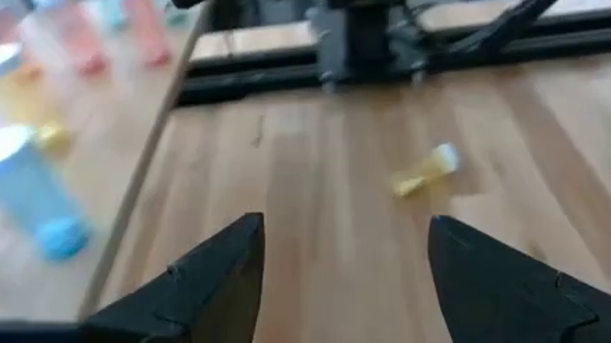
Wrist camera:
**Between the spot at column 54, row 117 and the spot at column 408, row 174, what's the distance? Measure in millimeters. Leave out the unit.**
283

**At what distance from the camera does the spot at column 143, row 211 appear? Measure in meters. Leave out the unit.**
0.428

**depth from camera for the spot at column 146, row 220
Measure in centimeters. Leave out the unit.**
42.0

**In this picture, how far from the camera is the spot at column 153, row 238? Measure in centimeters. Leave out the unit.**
40.2

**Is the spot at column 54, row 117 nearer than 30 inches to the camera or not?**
Yes

